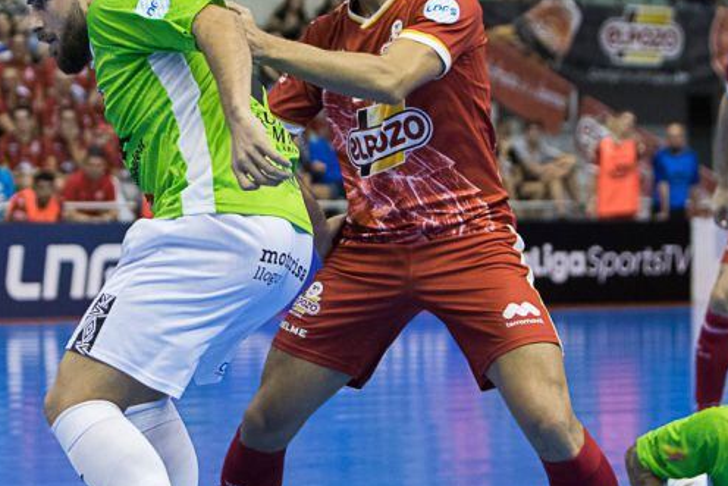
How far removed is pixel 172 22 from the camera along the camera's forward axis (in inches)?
192

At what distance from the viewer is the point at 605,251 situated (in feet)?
78.7

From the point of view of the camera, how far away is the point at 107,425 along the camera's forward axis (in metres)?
4.90

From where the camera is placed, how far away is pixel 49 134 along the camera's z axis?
21511mm

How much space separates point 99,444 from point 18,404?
22.9 feet

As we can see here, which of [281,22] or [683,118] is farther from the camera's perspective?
[683,118]

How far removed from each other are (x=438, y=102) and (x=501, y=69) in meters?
20.8

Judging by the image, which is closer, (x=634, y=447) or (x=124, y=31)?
(x=124, y=31)

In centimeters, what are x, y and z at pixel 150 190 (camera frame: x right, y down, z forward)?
(-59, -15, 525)

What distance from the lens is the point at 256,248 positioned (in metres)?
5.05

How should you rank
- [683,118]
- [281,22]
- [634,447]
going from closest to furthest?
[634,447] → [281,22] → [683,118]

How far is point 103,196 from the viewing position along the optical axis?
21.1 meters

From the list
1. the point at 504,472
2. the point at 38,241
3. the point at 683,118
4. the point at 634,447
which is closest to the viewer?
the point at 634,447

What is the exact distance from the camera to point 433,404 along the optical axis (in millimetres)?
11981

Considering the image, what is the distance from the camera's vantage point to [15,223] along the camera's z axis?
19.9 m

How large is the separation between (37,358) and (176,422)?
9.70 meters

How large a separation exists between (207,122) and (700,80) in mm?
23757

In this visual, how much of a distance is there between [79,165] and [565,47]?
8382 mm

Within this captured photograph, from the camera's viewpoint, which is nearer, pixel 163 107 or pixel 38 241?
pixel 163 107

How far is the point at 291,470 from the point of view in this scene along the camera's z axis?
29.2 ft

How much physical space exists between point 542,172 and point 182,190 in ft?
64.1

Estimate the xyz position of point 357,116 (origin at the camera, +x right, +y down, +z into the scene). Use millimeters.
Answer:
(-20, -368, 5583)

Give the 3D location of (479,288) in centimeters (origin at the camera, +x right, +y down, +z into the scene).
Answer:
(32, 13, 540)
